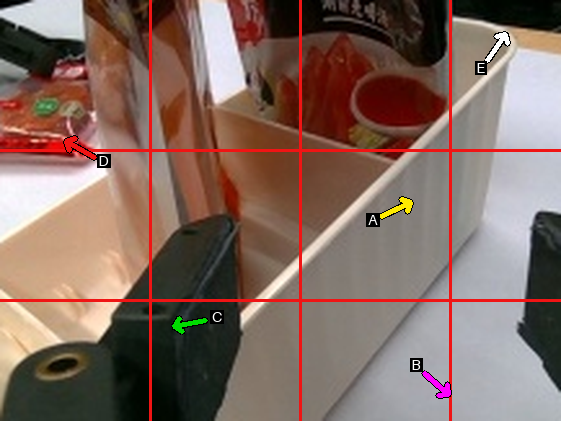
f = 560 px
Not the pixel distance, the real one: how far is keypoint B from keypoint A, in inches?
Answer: 3.1
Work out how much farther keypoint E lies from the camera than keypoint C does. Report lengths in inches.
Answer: 5.8
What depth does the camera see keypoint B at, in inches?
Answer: 8.0
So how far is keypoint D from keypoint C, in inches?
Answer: 13.1
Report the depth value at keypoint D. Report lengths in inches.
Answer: 14.7
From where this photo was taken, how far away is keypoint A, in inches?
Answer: 7.0
